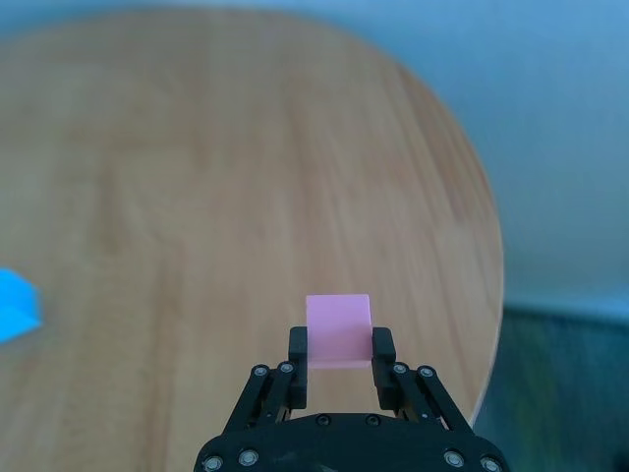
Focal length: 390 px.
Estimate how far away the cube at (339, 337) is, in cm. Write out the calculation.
Actual span ≈ 3.3 cm
Edge pixels: (338, 294), (340, 368)
Span in the image = √((340 − 338)² + (368 − 294)²) = 74 px
Distance = focal length × actual span ÷ span in the image = 390 × 3.3 ÷ 74 = 17.4 cm
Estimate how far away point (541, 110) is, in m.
0.515
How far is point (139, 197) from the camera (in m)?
0.303
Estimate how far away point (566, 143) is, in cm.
55.1
